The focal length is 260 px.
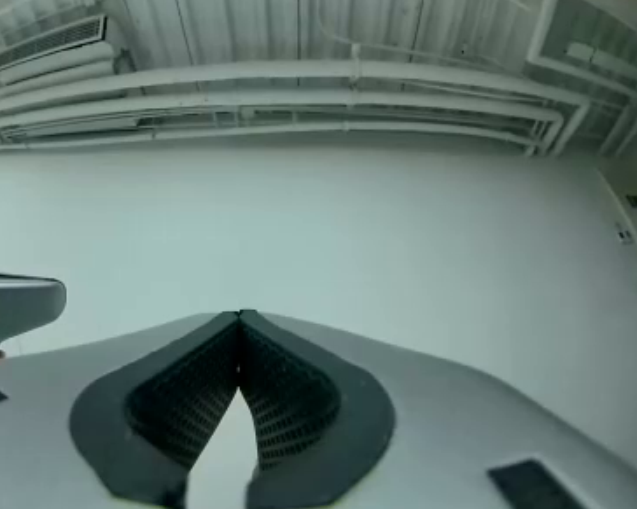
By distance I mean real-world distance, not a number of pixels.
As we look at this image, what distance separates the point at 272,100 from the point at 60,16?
1634 millimetres

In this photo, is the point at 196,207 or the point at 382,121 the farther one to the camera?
the point at 382,121

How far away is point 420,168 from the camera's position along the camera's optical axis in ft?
5.052

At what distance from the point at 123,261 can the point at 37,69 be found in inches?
61.03

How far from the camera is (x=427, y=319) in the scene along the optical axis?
3.647ft

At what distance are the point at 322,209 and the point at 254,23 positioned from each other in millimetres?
1152

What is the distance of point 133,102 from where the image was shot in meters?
1.130

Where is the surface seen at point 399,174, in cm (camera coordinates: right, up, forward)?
(47.8, 43.6, 150.2)

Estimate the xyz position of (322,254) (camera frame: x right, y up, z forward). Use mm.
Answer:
(20, -1, 1201)

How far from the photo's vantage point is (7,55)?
0.652m

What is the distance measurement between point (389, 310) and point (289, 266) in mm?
439

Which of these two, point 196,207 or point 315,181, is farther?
point 315,181

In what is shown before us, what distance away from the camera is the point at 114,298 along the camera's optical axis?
959 mm

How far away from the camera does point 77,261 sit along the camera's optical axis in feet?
3.255

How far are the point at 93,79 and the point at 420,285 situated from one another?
6.802 feet

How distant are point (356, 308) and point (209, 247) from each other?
68.3cm

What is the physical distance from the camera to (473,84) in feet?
4.140

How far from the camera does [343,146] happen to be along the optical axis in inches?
62.54

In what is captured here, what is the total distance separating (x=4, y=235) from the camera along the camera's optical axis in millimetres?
936

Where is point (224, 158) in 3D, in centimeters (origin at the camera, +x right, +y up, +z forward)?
(-54.8, 57.0, 144.3)
